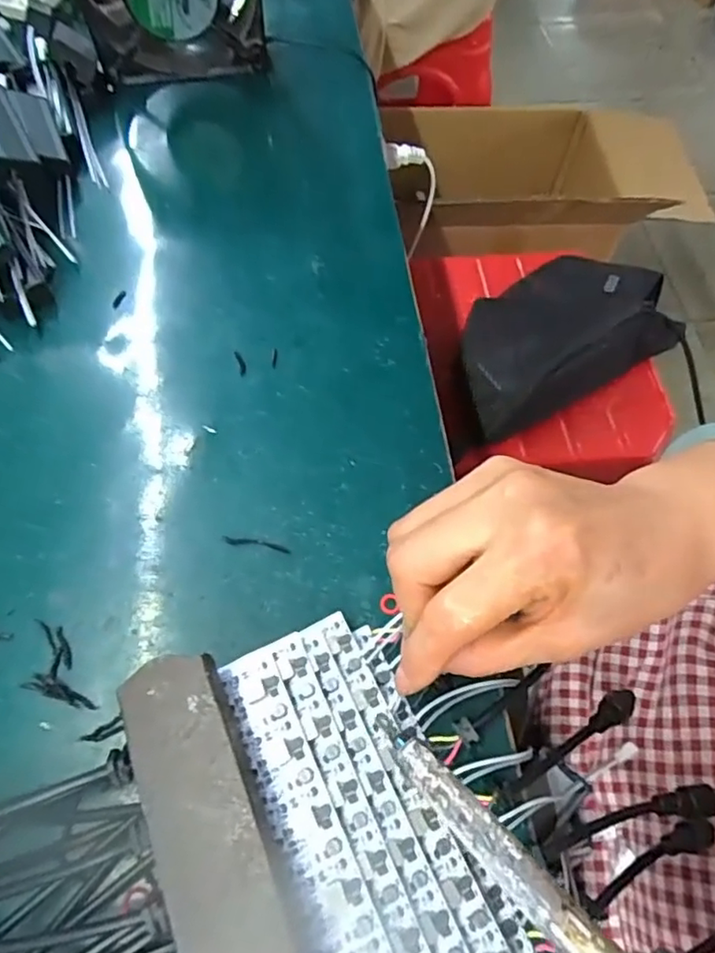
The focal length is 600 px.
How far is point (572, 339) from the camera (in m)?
0.57
